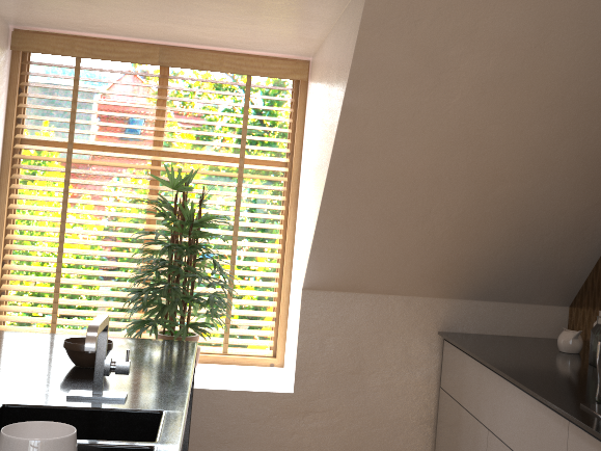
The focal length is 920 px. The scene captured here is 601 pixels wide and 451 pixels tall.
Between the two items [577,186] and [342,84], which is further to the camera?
[577,186]

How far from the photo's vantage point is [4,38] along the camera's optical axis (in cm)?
442

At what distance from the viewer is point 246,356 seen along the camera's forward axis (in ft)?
15.6

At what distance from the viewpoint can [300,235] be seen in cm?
443

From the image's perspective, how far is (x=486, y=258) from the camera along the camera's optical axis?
394cm

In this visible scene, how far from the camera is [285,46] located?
4.33m

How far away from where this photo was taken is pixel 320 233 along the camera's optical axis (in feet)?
12.5

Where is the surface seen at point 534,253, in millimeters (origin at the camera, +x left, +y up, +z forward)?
(-1006, -120, 3910)

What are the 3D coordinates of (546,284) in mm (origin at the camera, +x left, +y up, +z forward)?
(-1111, -266, 4098)

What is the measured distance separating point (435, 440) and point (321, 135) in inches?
58.3

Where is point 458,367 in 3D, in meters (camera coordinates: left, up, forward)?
(-0.67, -0.60, 3.88)

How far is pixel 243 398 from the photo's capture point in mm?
4127

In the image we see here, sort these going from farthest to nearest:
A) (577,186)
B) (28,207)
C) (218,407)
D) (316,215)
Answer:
(28,207) → (218,407) → (316,215) → (577,186)

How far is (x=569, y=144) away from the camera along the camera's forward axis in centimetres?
337

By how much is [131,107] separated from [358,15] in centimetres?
202

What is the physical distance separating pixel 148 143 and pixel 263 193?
627 millimetres

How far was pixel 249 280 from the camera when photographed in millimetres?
4790

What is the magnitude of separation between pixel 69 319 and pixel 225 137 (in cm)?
118

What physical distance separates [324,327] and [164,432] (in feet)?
6.64

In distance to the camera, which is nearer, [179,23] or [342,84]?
[342,84]

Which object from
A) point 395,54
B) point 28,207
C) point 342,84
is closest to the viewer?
point 395,54

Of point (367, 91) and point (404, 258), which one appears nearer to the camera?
point (367, 91)

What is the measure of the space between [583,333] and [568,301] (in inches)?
8.0
